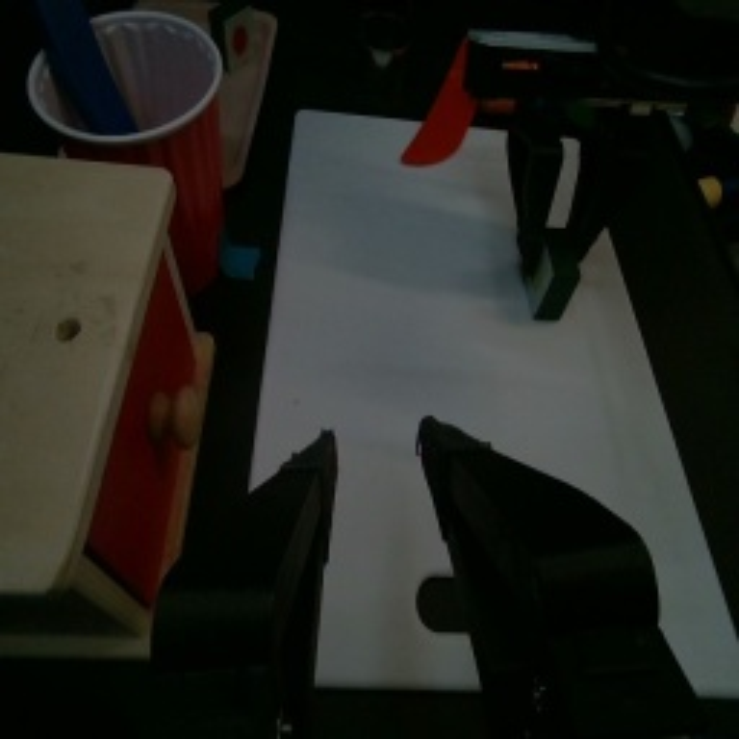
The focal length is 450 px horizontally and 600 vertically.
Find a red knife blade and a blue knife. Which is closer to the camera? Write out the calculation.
Red knife blade: pixel (448, 122), depth ≈ 42.4 cm
Blue knife: pixel (93, 64), depth ≈ 24.5 cm
Depths: 24.5 < 42.4
Closer: blue knife
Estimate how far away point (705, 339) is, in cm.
33.6
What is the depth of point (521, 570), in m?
0.078
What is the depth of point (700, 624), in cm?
24.1
